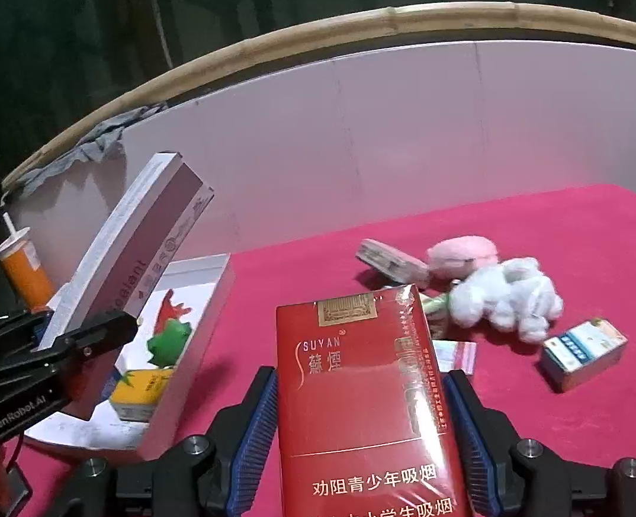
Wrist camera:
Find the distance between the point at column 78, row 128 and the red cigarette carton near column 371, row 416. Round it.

0.65m

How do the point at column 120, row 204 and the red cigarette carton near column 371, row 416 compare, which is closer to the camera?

the red cigarette carton near column 371, row 416

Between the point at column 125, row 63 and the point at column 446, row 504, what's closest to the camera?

the point at column 446, row 504

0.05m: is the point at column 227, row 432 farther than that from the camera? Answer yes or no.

yes

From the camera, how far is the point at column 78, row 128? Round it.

0.50m

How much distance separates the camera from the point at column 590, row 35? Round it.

0.40m

